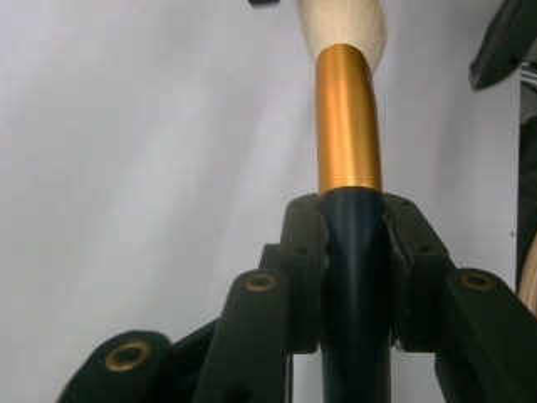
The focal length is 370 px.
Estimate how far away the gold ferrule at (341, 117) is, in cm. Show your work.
Real span ≈ 1.5 cm
Opposite edges: (317, 119), (377, 116)
Span in pixels = sqrt((377 - 317)^2 + (119 - 116)^2) = 60 px
Distance from the camera = focal length * real span / span in pixels = 370 * 1.5 / 60 = 9.2 cm
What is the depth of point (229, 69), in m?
0.214
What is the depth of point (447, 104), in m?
0.227
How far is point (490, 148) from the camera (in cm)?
21.7
